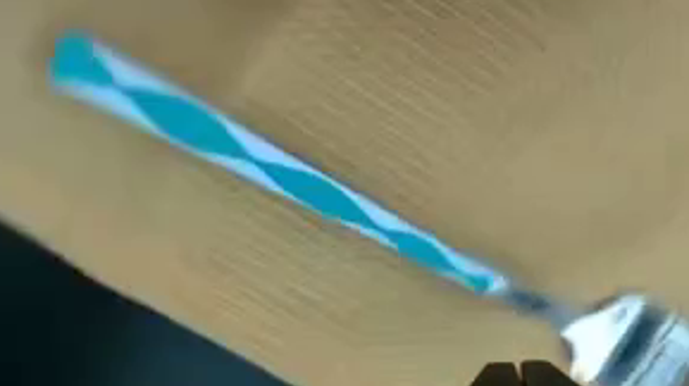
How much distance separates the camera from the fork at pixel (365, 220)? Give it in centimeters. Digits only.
16.8
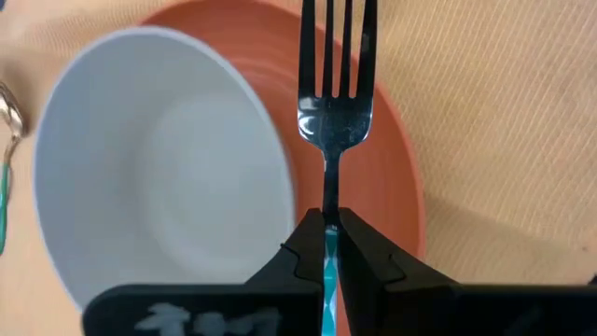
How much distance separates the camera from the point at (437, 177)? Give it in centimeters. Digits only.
15.5
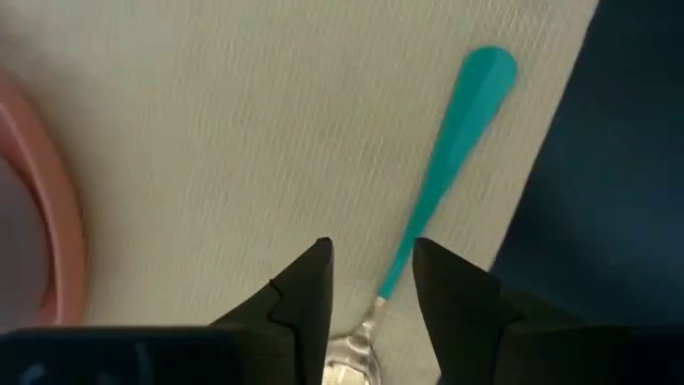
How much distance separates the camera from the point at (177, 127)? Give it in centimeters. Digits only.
17.1
